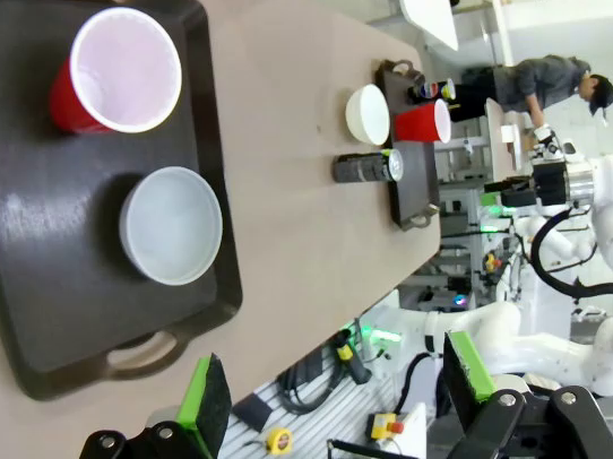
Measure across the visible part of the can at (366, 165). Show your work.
True size ≈ 11.6 cm
Edges: (332, 167), (401, 165)
Size in pixels = √((401 − 332)² + (167 − 165)²) = 69 px
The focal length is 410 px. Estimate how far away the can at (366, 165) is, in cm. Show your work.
Depth = focal length × true size / size in pixels = 410 × 11.6 / 69 = 68.9 cm
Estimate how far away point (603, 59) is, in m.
3.986
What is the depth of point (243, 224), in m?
0.529
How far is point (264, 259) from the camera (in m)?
0.555
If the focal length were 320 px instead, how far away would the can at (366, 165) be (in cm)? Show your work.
Depth = focal length × true size / size in pixels = 320 × 11.6 / 69 = 53.8 cm
